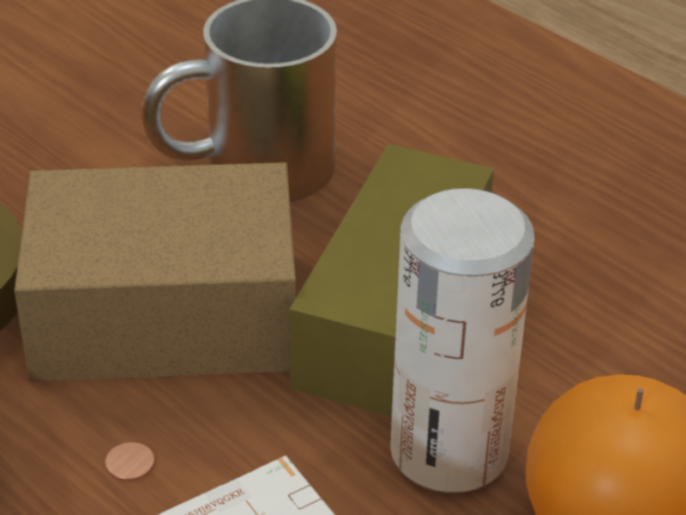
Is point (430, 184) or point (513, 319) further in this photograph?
point (430, 184)

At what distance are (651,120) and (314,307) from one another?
0.972 feet

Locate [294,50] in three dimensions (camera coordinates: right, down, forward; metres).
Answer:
(-0.026, -0.113, 0.862)

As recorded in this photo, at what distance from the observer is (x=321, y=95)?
2.693 feet

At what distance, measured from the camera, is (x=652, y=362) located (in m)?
0.760

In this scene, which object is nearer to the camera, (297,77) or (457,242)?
(457,242)

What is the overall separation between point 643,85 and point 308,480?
37.0cm

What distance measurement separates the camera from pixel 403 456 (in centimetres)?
69.1

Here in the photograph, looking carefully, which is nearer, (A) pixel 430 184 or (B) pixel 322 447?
(B) pixel 322 447

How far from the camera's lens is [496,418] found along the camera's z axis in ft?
2.191

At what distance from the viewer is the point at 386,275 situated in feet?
2.391

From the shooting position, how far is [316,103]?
82.0cm

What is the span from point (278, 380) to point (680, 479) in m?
0.210

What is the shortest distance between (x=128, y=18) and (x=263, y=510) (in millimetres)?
487

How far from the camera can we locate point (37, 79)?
938mm

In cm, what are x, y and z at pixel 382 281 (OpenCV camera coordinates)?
(1.8, 1.1, 72.6)

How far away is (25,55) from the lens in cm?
95.7
